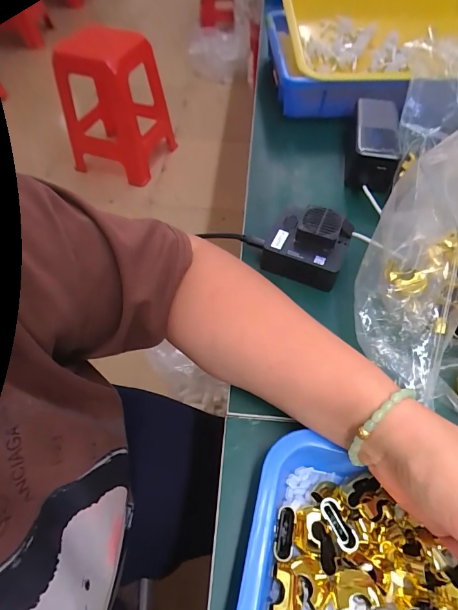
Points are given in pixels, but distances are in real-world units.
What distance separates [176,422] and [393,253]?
394 millimetres

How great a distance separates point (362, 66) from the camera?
522mm

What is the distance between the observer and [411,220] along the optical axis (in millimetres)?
322

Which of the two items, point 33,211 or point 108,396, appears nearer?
point 33,211

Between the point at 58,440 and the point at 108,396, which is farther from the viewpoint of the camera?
the point at 108,396

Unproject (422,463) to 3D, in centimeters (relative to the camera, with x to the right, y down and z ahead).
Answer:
(10.2, 8.4, 19.0)

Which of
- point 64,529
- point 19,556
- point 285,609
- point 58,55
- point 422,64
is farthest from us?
point 58,55

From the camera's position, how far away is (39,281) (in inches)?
8.24

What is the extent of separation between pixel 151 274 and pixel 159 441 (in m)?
0.366

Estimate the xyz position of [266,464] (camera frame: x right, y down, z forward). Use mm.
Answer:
(27, 112, 253)

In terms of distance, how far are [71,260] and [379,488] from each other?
0.255m

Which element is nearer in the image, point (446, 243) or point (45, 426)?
point (45, 426)

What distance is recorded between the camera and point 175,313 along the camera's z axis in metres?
0.282

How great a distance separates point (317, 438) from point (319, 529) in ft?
0.188

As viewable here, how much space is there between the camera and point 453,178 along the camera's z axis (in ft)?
0.897

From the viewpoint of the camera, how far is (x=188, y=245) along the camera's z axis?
0.305 metres

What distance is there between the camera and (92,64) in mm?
1266

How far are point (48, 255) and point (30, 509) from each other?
0.150 meters

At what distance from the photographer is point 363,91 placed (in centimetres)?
48.5

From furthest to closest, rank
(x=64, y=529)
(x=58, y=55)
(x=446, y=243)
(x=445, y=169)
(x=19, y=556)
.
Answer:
(x=58, y=55) → (x=446, y=243) → (x=445, y=169) → (x=64, y=529) → (x=19, y=556)

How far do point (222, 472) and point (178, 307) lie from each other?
5.15 inches

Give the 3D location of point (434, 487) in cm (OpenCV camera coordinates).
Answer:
(10.5, 9.3, 18.3)

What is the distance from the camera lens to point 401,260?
0.349 meters
